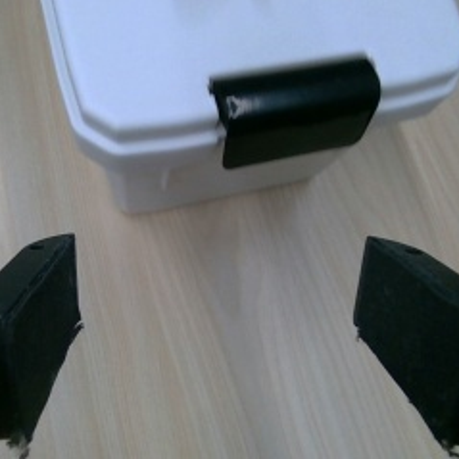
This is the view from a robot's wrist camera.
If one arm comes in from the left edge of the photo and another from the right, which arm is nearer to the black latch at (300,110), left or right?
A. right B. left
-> A. right
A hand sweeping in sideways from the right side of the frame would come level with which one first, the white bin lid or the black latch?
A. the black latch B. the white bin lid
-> A. the black latch
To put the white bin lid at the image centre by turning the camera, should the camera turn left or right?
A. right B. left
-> B. left
